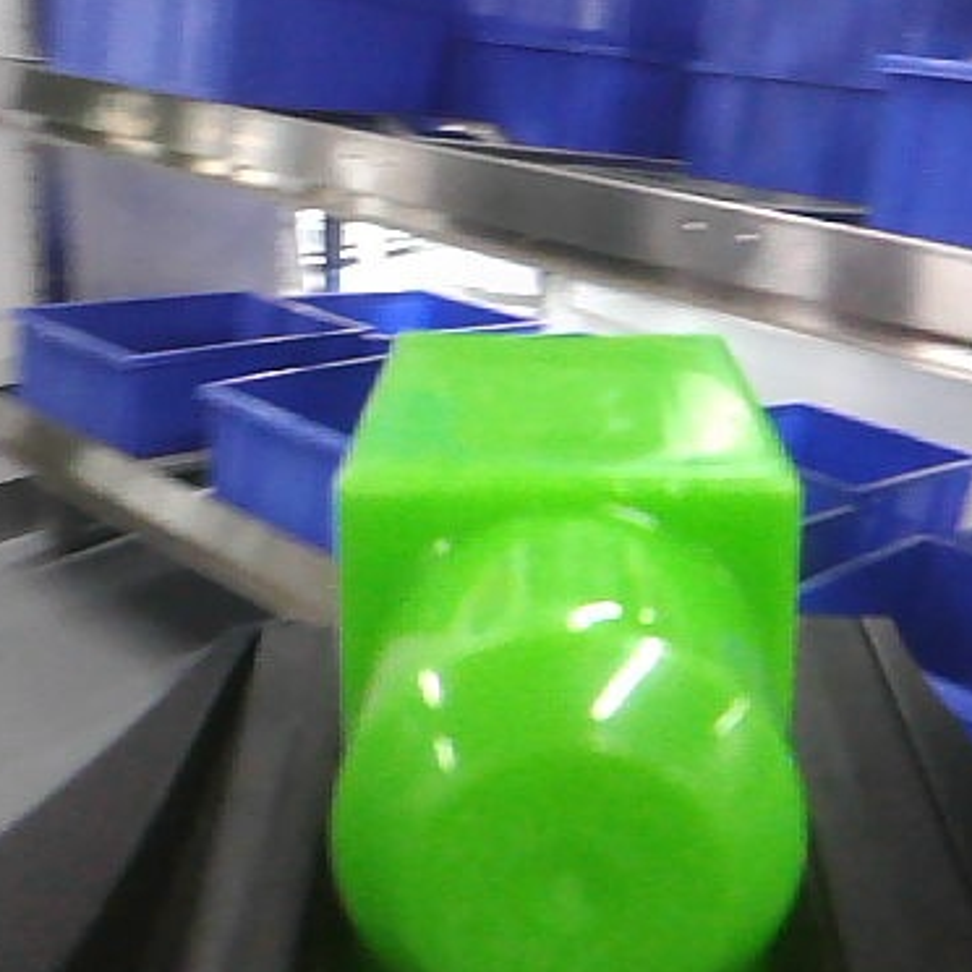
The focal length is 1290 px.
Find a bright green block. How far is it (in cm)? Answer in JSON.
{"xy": [570, 803], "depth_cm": 7.9}
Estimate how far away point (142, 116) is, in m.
1.773
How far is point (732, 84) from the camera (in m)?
1.337
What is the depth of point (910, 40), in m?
1.253
